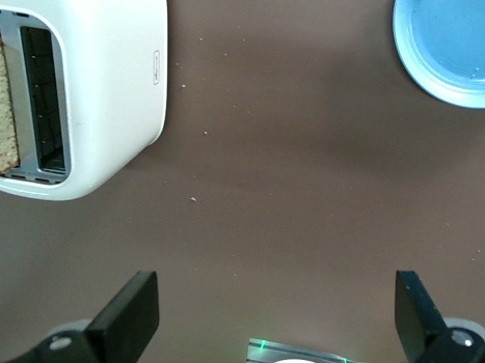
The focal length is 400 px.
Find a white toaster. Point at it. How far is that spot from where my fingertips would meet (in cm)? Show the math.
Where the fingertips would meet: pixel (278, 279), depth ≈ 16.4 cm
White toaster: pixel (75, 4), depth ≈ 30.1 cm
Forward = object depth - fingertip depth = 30.1 - 16.4 = 13.7 cm
Right of the fingertips ≈ -16.2 cm
Down from the fingertips ≈ -15.5 cm
Distance = √(forward² + right² + down²) = √(13.7² + (-16.2)² + (-15.5)²) = 26.3 cm
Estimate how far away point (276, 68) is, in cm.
47.1
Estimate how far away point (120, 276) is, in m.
0.609
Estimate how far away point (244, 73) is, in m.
0.476
